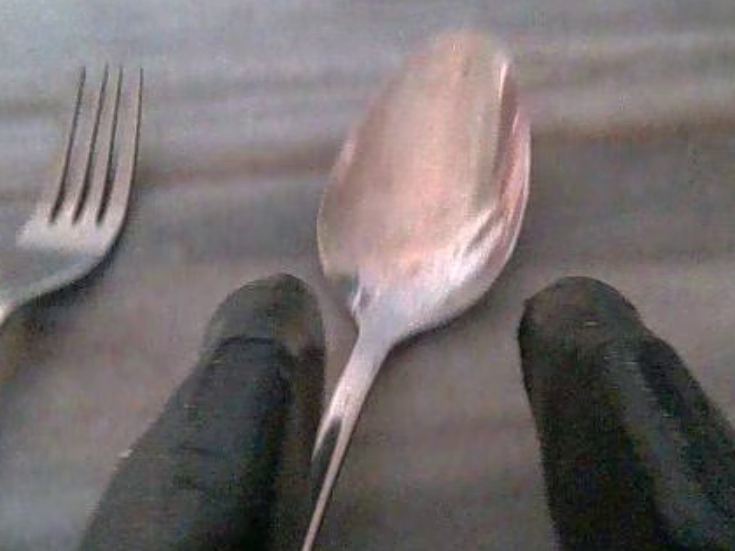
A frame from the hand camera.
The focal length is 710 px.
Camera distance of pixel 53,151?
(a) 16 cm (b) 9 cm
a
What is the depth value of pixel 37,28?
(a) 36 cm (b) 20 cm
b
From where this photo was taken, how far away is pixel 401,9?
(a) 36 cm (b) 5 cm (c) 10 cm (d) 19 cm
d
Say which is nearer to the lens: pixel 184,439 or pixel 459,177.
(a) pixel 184,439 (b) pixel 459,177
a
How far away does pixel 585,186 sit from the point where this was shot?
(a) 21 cm (b) 14 cm
b
Estimate the camera's range to pixel 692,168.
(a) 31 cm (b) 7 cm (c) 14 cm
c
distance pixel 53,151 and pixel 459,177
(a) 10 cm (b) 4 cm
a
How distant is pixel 401,9 from pixel 37,28?
(a) 7 cm (b) 3 cm (c) 11 cm (d) 5 cm
c
